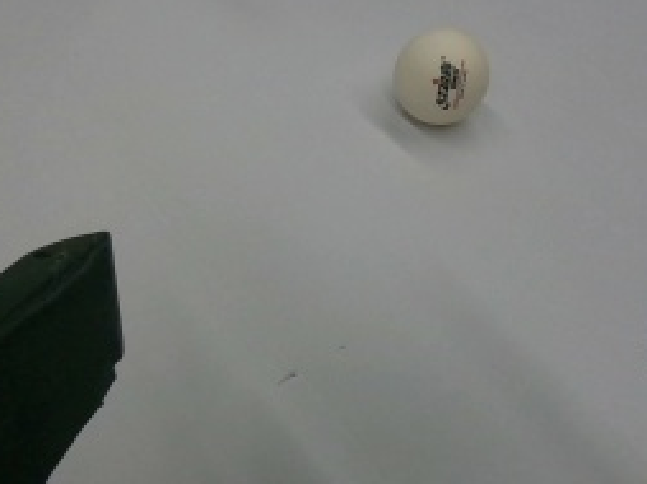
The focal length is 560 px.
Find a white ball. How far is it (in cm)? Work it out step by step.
Location: (441, 64)
Endpoints: (393, 76), (487, 76)
Size in the image = 487 - 393 = 94 px
True size ≈ 3.8 cm
Depth = focal length · true size / size in the image = 560 · 3.8 / 94 = 22.6 cm
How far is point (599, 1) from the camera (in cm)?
34.3
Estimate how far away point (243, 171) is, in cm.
20.6
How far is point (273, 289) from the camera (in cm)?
17.7
